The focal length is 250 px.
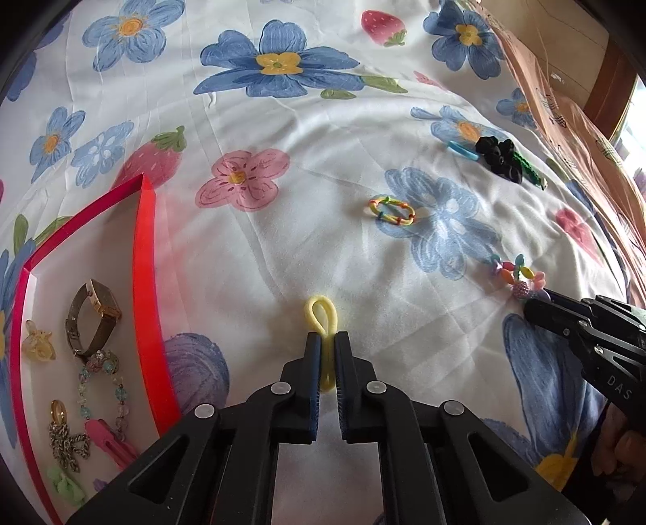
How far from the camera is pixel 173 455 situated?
4.6 cm

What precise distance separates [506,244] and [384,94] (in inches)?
11.15

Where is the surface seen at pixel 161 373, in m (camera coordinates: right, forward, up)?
(-0.085, 0.100, -0.050)

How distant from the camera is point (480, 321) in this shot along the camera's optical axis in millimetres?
133

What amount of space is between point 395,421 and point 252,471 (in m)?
0.041

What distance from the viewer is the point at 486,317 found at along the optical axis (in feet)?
0.440

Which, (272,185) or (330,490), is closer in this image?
(330,490)

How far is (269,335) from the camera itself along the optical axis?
5.03 inches

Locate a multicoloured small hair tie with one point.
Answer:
[392,210]

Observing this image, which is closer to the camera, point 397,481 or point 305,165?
point 397,481

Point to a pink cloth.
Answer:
(565,105)

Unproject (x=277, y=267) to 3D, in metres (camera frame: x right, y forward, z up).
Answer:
(-0.030, 0.149, 0.005)

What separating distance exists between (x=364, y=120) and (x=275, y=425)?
11.14 inches

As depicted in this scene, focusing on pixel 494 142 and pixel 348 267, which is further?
pixel 494 142

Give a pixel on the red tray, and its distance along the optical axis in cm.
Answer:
(144, 259), 12.7 cm

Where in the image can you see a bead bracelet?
(103, 388)

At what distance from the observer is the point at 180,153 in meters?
0.199

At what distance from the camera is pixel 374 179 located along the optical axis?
0.191 meters

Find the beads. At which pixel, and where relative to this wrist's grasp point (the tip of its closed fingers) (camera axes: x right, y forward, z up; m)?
(520, 277), offset (0.144, 0.015, 0.034)

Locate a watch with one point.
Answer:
[95,315]

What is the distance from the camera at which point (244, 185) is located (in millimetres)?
183

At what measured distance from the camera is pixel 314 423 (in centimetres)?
6.7

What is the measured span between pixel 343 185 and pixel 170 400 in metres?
0.184
